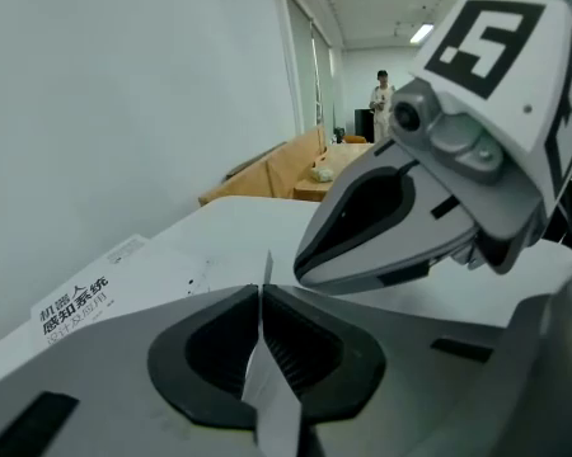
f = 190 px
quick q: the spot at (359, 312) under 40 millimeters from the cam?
No
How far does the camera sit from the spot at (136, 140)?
316 millimeters from the camera.
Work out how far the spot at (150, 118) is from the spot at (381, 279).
Roughly 516 millimeters.
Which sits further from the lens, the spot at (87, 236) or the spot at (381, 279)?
Probably the spot at (87, 236).
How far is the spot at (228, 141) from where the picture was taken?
The spot at (228, 141) sits about 609 millimeters away.
